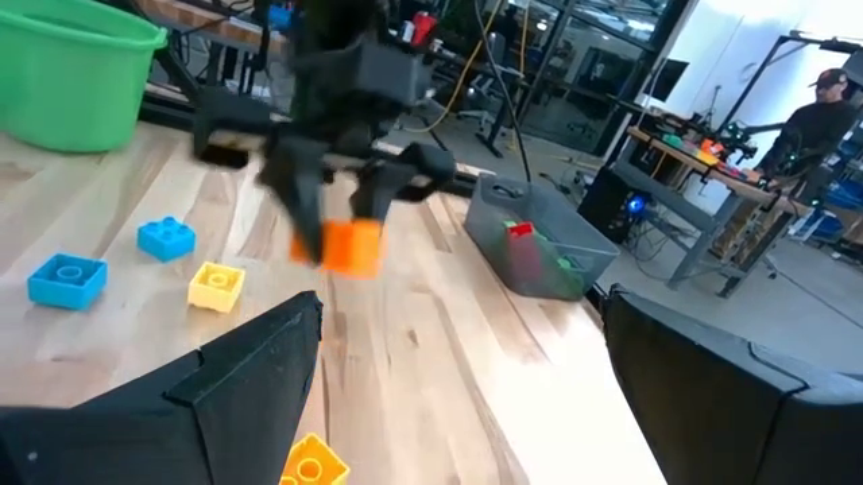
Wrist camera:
the yellow brick at column 217, row 282 fingertip range: 29.5 cm
sideways offset of the blue brick at column 68, row 283 from fingertips: 25.3 cm to the left
the blue brick at column 68, row 283 along-axis offset from the fingertips: 16.6 cm
